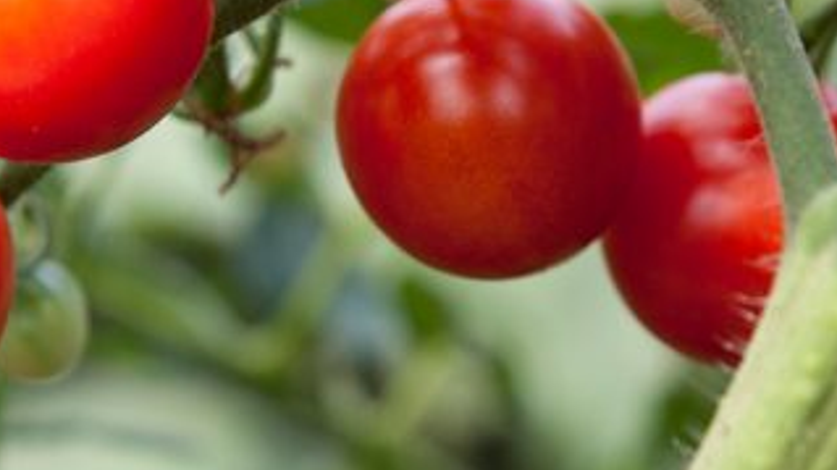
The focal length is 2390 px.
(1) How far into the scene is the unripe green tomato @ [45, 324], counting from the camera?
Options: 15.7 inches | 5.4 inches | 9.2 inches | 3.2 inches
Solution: 9.2 inches
